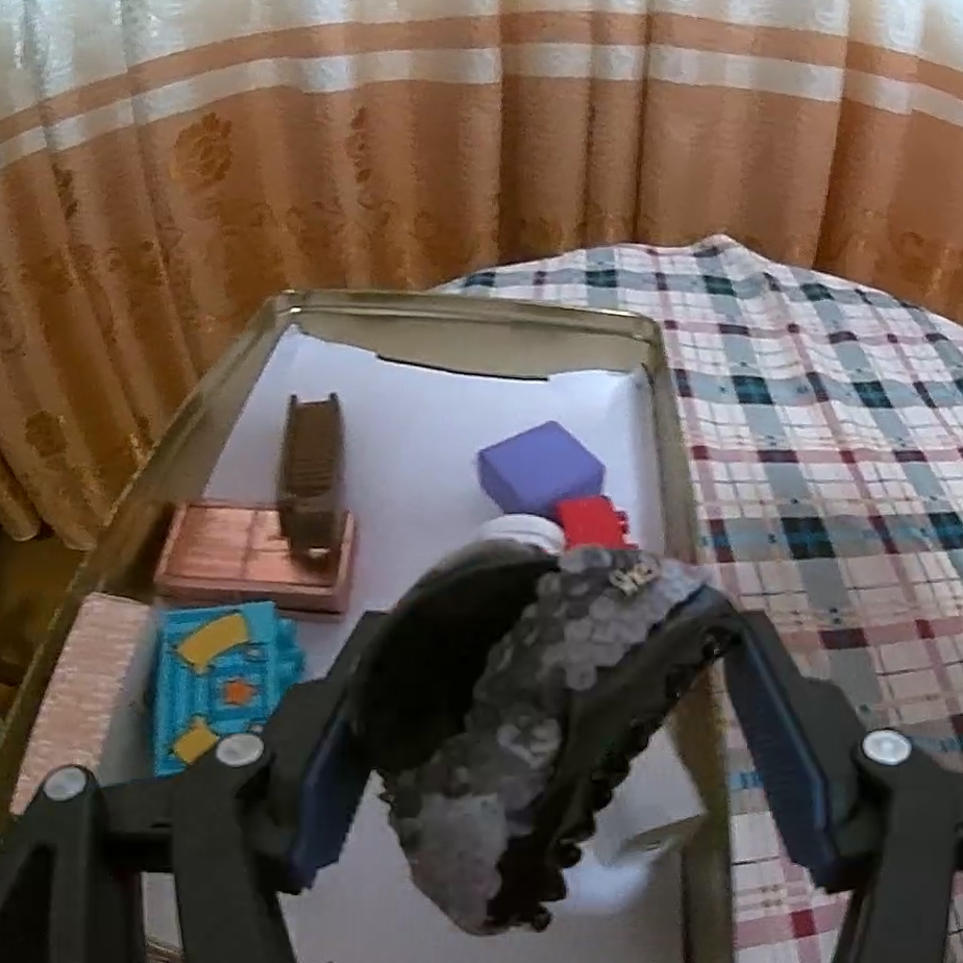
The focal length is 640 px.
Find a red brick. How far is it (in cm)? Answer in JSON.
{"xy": [594, 521], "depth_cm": 21.8}
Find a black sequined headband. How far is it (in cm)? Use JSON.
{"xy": [540, 719], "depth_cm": 8.8}
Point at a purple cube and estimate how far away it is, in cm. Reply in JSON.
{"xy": [540, 464], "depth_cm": 25.4}
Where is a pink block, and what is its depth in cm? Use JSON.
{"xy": [81, 688], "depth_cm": 13.2}
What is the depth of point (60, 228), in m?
0.573
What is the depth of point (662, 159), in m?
0.543
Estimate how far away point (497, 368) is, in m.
0.325
